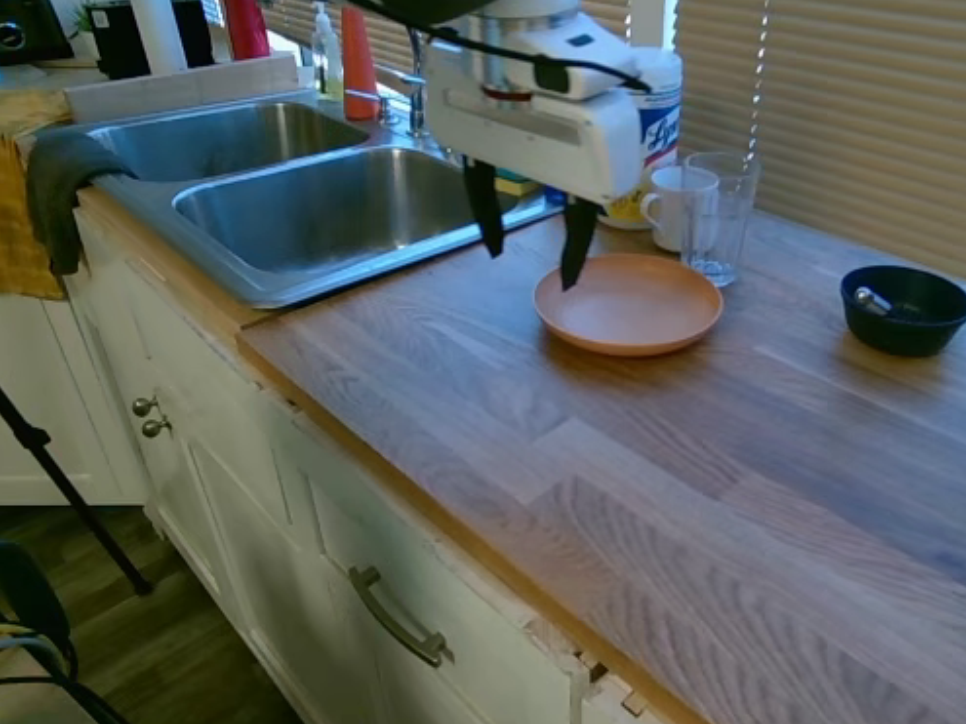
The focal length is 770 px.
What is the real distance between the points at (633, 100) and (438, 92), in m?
0.17
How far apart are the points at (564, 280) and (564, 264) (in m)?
0.02
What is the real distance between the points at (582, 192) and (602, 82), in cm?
8.3
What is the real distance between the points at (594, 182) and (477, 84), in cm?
12.3
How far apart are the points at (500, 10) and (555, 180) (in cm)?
12.4
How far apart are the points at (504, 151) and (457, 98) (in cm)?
5.9
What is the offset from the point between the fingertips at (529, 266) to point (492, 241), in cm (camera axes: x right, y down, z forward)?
-3.4, -2.4, 1.1
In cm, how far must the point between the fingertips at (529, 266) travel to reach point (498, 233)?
4.4
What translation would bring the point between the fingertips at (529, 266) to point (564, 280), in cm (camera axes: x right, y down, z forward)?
3.1, 1.5, -3.7
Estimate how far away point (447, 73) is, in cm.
59.4
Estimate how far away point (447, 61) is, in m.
0.59
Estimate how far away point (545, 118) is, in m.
0.55
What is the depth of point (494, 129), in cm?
59.0
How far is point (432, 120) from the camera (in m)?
0.63
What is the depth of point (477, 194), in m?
0.65
